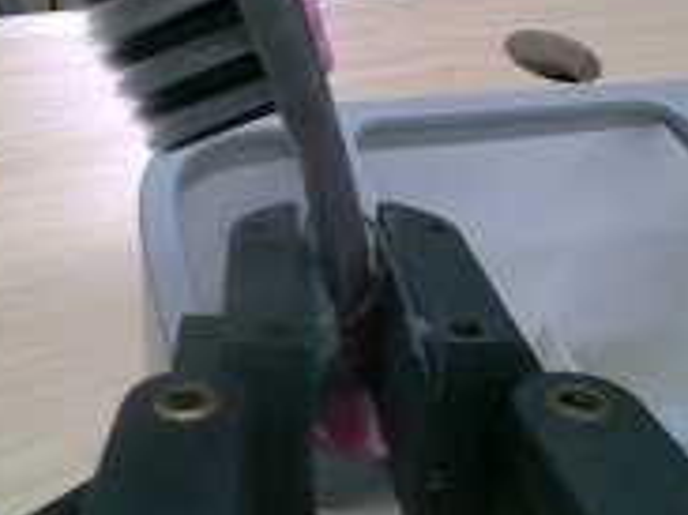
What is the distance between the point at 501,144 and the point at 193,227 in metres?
0.078

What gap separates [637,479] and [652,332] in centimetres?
16.1

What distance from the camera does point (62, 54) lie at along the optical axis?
342 millimetres

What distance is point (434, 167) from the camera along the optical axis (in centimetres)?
16.7

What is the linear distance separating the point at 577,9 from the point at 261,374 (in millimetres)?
431

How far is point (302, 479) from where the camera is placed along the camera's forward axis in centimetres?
7.9

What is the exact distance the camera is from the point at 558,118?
6.66 inches

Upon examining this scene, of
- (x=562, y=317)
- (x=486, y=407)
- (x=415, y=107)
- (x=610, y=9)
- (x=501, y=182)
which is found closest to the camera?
(x=486, y=407)

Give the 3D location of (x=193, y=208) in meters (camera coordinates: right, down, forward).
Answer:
(-0.022, -0.007, 0.119)

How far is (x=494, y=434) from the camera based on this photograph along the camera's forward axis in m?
0.079

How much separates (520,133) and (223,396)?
11.4 cm

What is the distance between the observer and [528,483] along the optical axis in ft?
0.234

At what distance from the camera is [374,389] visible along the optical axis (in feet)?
0.327

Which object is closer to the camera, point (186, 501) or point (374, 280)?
point (186, 501)

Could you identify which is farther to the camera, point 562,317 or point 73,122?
point 73,122

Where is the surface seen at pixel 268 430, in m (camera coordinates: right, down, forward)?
(-0.007, 0.016, 0.078)

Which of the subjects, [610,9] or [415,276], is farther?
[610,9]

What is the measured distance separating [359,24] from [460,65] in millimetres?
55

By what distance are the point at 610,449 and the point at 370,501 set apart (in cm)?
2.6

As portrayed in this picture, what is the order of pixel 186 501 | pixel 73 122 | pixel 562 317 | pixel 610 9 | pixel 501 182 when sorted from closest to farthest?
pixel 186 501, pixel 501 182, pixel 562 317, pixel 73 122, pixel 610 9

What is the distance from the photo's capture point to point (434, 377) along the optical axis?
0.079 meters

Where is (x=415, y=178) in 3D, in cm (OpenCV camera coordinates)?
(1.4, -1.6, 16.8)

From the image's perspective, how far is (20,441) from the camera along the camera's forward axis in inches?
8.40
